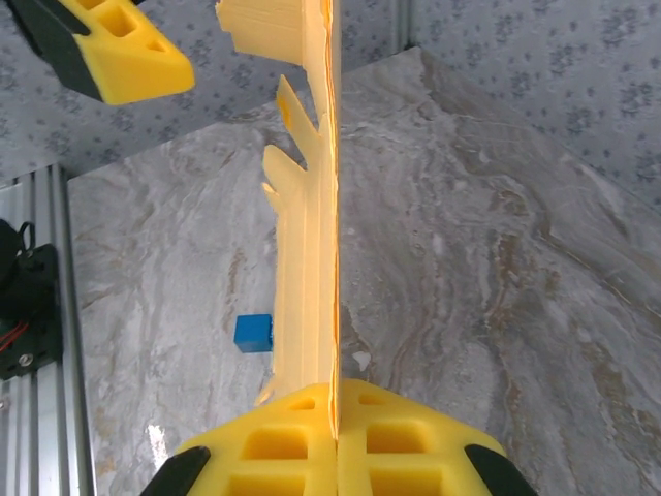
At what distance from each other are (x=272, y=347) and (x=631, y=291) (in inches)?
15.91

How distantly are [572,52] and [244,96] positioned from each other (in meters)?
0.56

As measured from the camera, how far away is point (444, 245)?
51.3cm

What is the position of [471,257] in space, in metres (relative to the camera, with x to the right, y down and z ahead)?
(0.172, 0.012, 0.497)

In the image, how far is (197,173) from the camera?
66.0 cm

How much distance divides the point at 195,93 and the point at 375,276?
51.6cm

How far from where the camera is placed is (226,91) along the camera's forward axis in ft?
2.55

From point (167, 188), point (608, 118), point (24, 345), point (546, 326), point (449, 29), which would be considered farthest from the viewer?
point (449, 29)

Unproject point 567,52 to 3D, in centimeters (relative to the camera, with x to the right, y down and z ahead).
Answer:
(31.9, -26.6, 54.1)

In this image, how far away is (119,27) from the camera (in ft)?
0.51

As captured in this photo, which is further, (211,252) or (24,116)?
(24,116)

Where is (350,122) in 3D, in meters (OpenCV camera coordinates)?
(0.032, -0.216, 0.690)

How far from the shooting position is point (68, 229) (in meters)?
0.62

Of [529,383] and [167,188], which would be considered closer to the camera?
[529,383]

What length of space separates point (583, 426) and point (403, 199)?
13.12 inches

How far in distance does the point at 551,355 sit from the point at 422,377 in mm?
134

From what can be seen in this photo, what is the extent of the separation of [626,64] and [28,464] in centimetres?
80.4

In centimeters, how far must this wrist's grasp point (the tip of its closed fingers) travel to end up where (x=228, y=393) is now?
37.6

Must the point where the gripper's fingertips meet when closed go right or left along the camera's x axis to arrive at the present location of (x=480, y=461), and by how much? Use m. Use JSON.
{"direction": "right", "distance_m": 0.021}

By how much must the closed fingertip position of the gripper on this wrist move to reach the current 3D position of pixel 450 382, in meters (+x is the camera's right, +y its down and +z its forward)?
(0.120, 0.102, 0.317)

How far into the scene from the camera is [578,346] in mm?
416

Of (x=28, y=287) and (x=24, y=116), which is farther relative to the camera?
(x=24, y=116)

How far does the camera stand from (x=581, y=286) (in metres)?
0.46

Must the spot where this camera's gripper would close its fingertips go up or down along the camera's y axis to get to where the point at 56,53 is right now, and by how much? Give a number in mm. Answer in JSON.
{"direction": "up", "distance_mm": 113}

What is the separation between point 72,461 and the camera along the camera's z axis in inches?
16.09

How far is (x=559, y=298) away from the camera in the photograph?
1.479ft

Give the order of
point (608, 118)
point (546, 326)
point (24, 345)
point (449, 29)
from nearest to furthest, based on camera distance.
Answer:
point (546, 326) → point (24, 345) → point (608, 118) → point (449, 29)
